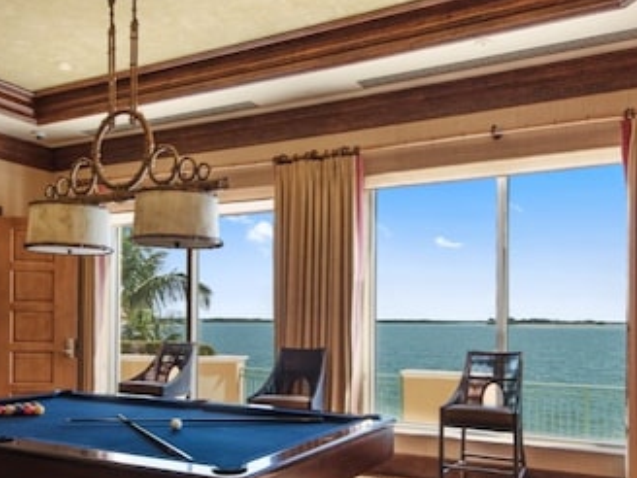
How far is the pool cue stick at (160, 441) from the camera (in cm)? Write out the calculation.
Endpoints: (117, 416), (191, 462)
Physical span ≈ 38.0 cm
Apparent span = √((191 - 117)² + (462 - 416)²) = 87 px
Focal length ≈ 650 px
Depth = focal length · physical span / apparent span = 650 · 38.0 / 87 = 283.9 cm
